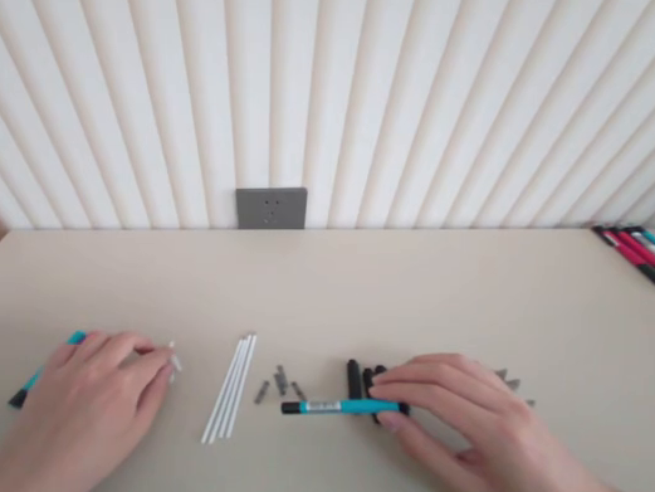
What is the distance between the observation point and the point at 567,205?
58.6 centimetres

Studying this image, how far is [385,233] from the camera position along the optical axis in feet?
1.854

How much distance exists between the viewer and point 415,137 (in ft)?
3.756

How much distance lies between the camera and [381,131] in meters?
1.094

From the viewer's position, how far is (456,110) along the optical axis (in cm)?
104.1

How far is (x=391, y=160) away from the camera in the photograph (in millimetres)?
1187

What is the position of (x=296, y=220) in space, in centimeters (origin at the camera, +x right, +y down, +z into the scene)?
(-4.1, -4.3, 52.1)

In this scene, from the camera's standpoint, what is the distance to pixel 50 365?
30.2cm

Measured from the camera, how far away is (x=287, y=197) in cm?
48.7

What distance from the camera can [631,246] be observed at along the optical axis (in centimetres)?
58.5
